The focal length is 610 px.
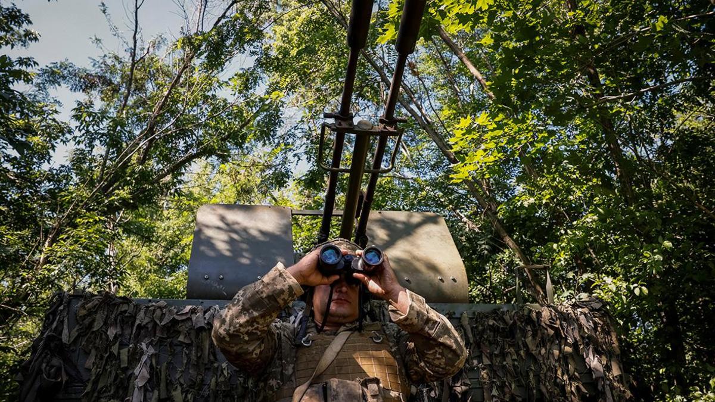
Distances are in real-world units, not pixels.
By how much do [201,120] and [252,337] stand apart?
36.8 feet

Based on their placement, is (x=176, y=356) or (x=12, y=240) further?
(x=12, y=240)

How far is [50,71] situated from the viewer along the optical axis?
15.2m

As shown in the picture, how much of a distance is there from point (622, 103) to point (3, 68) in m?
6.78

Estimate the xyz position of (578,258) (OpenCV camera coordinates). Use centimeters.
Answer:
(339, 89, 931)

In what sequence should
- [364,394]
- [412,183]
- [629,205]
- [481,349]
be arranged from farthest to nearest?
[412,183], [629,205], [481,349], [364,394]

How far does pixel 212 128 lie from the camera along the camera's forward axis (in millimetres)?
13320

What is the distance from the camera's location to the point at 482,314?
479 centimetres

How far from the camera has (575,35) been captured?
663 centimetres

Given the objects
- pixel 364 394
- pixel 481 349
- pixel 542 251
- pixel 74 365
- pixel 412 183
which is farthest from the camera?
pixel 412 183

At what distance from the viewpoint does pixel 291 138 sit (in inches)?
532

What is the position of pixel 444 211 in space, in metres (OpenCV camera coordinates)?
(1.83, 0.21, 12.70)

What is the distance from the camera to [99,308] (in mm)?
4133

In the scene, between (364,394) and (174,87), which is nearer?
(364,394)

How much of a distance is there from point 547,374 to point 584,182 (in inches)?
131

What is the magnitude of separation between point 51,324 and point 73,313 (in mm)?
148

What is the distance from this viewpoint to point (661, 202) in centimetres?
735

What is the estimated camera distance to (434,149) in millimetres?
13945

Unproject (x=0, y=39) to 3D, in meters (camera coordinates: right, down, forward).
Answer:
(-6.64, -3.00, 11.25)

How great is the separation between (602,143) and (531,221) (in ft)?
9.02

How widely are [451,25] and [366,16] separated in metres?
3.13

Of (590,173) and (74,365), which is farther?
(590,173)

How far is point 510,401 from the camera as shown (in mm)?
4590
